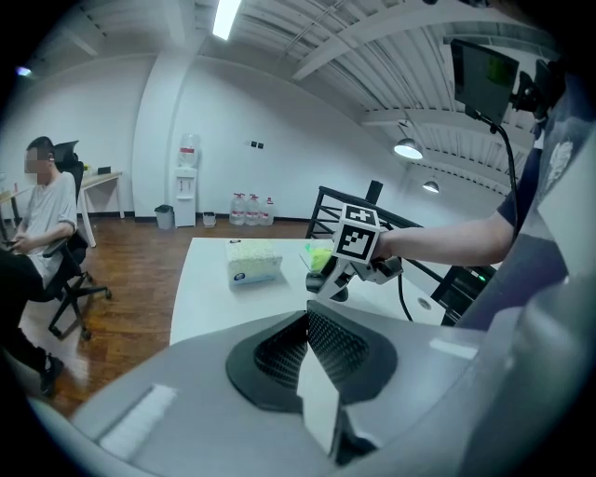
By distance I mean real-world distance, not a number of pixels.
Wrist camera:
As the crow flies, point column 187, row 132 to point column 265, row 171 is 1.4 m.
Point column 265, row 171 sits 2.3 m from the camera.
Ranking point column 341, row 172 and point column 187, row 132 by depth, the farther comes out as point column 341, row 172.
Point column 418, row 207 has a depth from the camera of 3.5 m.
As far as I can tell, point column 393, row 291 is 0.5 m from the camera.
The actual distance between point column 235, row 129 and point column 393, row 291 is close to 2.7 m.
